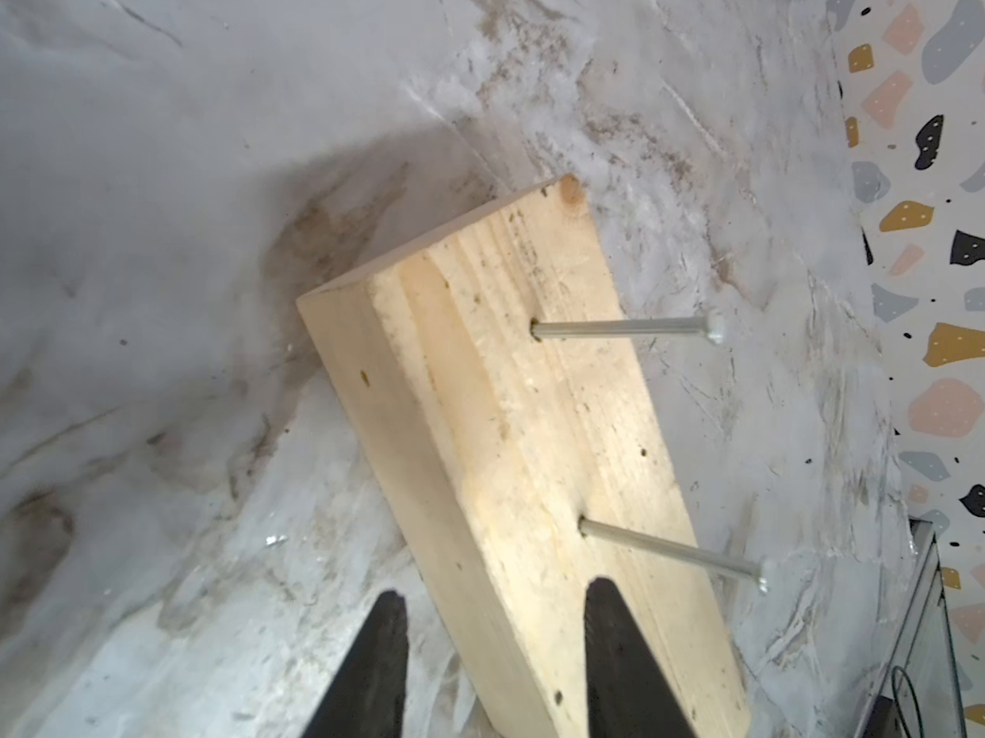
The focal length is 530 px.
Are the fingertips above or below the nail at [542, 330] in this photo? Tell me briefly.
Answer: In the photo, the fingertips are below the nail at [542, 330].
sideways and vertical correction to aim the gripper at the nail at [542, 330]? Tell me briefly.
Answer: Correction is 1.6 centimetres to the right and 2.5 centimetres up.
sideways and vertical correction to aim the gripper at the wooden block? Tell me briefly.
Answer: Correction is 0.8 centimetres to the right and 0.6 centimetres up.
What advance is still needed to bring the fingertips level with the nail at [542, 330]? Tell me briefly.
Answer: Something like 5.5 centimetres.
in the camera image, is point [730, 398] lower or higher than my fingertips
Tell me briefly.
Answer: In the camera image, point [730, 398] appears higher than the fingertips.
